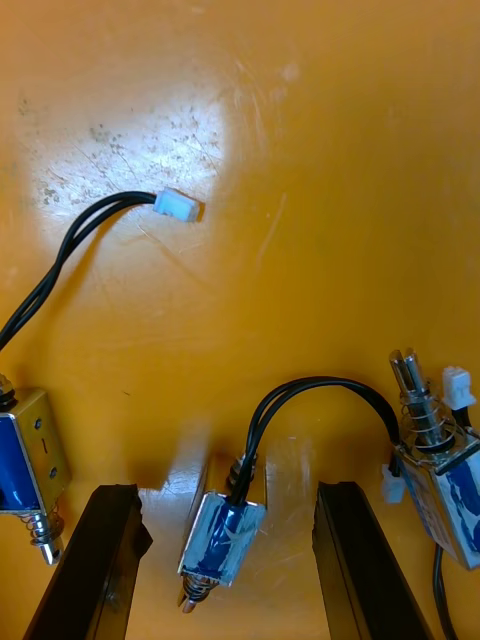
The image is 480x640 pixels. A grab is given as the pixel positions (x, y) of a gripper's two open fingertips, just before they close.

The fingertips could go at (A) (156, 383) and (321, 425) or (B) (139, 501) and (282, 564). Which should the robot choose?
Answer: B

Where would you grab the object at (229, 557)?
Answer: [[154, 497], [286, 539]]

